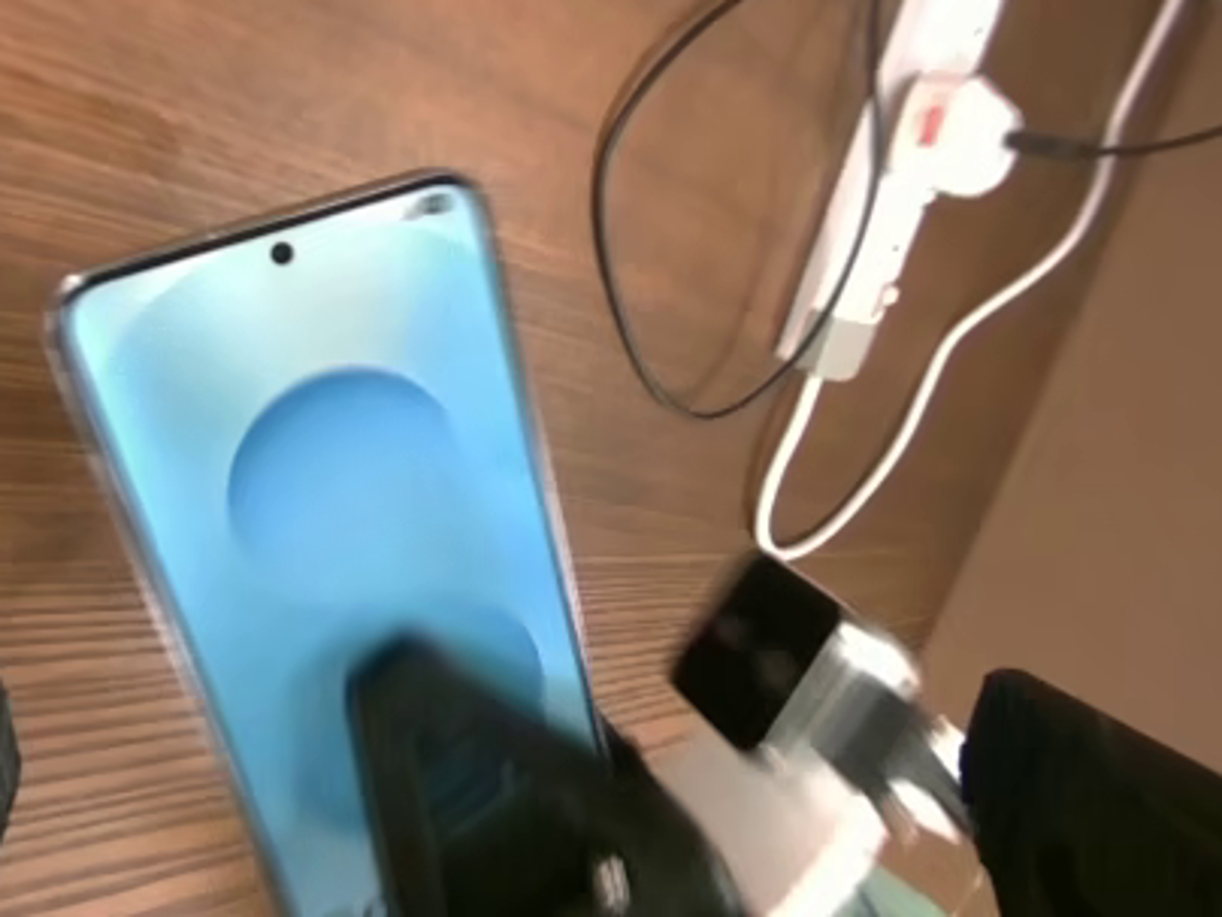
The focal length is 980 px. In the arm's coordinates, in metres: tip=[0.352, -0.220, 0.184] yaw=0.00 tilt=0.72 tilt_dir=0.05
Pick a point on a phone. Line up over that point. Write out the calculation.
Phone: pixel (291, 370)
Where the gripper would land: (150, 428)
Gap right in the image ≈ 0.022 m
Gap up in the image ≈ 0.005 m
Image right, in the arm's axes = (cos(yaw), sin(yaw)) = (cos(0.00), sin(0.00)) = (1.000, 0.000)
Image up, in the arm's axes = (-sin(yaw), cos(yaw)) = (0.000, 1.000)
Move = gap right × image right + gap up × image up = 0.022 × (1.000, 0.000) + 0.005 × (0.000, 1.000) = (0.022, 0.005) m
Target = tip + move = (0.352, -0.220) + (0.022, 0.005) = (0.374, -0.215) m
Length of the move = √(0.022² + 0.005²) = 0.023 m
Lined up before the move (within 0.02 m)? 0.023 ≥ 0.02, so no
